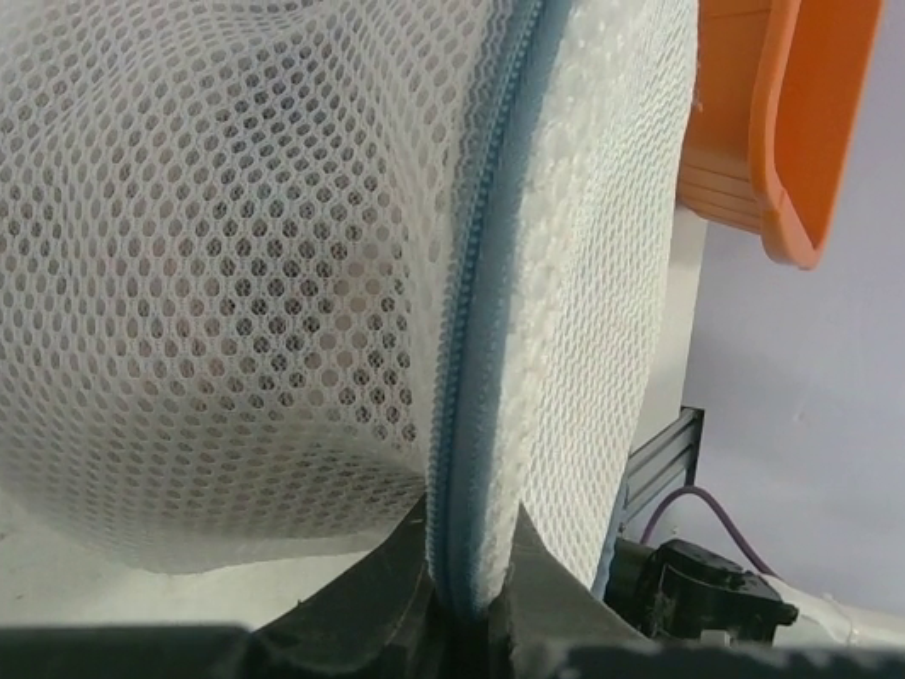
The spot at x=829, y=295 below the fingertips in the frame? No
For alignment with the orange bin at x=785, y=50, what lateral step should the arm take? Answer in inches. Right by 5.5 inches
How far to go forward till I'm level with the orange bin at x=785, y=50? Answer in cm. Around 28.5 centimeters
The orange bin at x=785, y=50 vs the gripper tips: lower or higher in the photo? Higher
